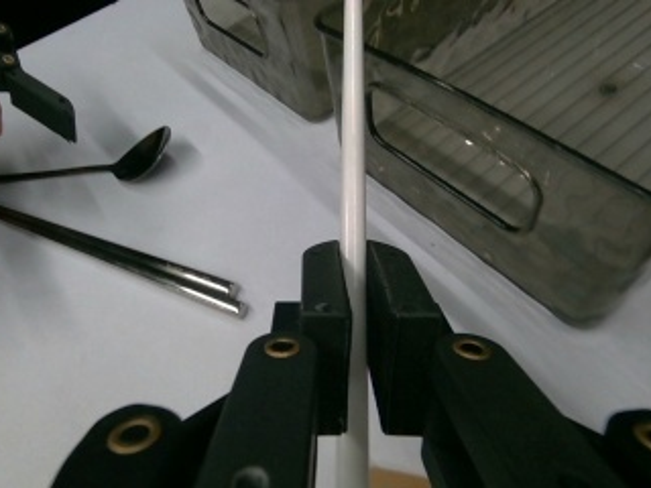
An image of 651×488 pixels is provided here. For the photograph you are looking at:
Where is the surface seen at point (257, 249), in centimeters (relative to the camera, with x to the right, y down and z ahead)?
(-3.4, 0.3, 21.9)

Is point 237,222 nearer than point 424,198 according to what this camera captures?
No

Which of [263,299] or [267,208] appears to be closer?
[263,299]

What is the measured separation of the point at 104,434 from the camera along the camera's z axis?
5.4cm

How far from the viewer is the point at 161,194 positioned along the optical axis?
0.836 feet

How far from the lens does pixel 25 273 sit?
0.237 meters

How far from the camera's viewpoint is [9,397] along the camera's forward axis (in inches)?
7.65

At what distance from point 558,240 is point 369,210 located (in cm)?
9.3

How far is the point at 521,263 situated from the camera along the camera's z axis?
0.567ft

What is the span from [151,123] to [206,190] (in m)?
0.087

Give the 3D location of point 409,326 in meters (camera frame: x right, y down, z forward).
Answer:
(0.014, 0.013, 0.073)

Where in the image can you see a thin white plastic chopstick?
(350, 153)

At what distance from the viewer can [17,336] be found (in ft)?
0.700

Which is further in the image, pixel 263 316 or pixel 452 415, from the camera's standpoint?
pixel 263 316

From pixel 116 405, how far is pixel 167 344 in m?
0.032

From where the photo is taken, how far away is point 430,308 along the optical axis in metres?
0.075

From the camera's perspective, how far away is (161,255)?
22.8cm

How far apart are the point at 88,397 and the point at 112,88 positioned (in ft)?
0.803
